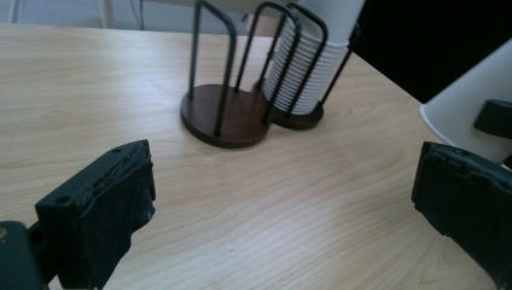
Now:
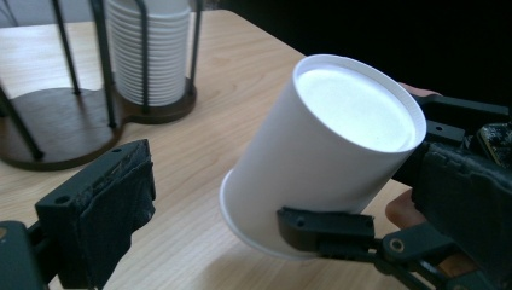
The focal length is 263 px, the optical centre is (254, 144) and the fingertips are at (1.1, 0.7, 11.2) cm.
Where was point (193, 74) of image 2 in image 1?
[328, 93]
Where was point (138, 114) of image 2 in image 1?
[281, 117]
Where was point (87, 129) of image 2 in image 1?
[245, 121]
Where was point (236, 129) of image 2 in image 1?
[355, 148]
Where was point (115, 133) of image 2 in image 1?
[264, 129]
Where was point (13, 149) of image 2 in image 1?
[199, 124]
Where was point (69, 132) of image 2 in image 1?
[233, 120]
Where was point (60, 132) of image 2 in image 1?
[226, 119]
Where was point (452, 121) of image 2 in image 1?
out of view
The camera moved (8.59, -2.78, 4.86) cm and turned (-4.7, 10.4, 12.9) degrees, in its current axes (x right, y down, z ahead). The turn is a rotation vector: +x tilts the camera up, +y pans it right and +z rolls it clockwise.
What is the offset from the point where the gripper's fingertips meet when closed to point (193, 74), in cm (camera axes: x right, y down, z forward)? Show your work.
Same point in image 1: (328, 93)
Lens distortion: small
Corrected for the turn = (328, 93) rotated by (4.7, -10.4, -12.9) degrees = (264, 62)
Parallax in x = 264 - 193 = 71 px
Pixels from centre = 264 - 254 = 10 px
Depth = (focal length × move right - pixels from centre × move ahead) / parallax = (263 × 8.59 - 10 × 4.86) / 71 = (2259.17 - 48.6) / 71 = 2210.57 / 71 = 31.1 cm
Right of the camera = (x - centre x) × depth / focal length = (193 - 254) × 31.1 / 263 = -7.2 cm
Down from the camera = (y - centre y) × depth / focal length = (74 - 144) × 31.1 / 263 = -8.3 cm
From the fingertips = (right, down, depth) - fingertips = (-7.2, -8.3, 31.1) - (1.1, 0.7, 11.2) = (-8.3, -9.0, 19.9) cm
Would the fingertips close on that exact spot? no
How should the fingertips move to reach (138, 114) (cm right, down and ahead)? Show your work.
Same point in image 1: (281, 117)
Lens distortion: small
Corrected for the turn = (281, 117) rotated by (4.7, -10.4, -12.9) degrees = (224, 95)
Parallax in x = 224 - 138 = 86 px
Pixels from centre = 224 - 254 = -30 px
Depth = (focal length × move right - pixels from centre × move ahead) / parallax = (263 × 8.59 - (-30) × 4.86) / 86 = (2259.17 - (-145.8)) / 86 = 2404.97 / 86 = 28.0 cm
Right of the camera ≈ -12.5 cm
Down from the camera ≈ -3.2 cm
From the fingertips = (right, down, depth) - fingertips = (-12.5, -3.2, 28.0) - (1.1, 0.7, 11.2) = (-13.6, -3.9, 16.8) cm
Would the fingertips close on that exact spot? no
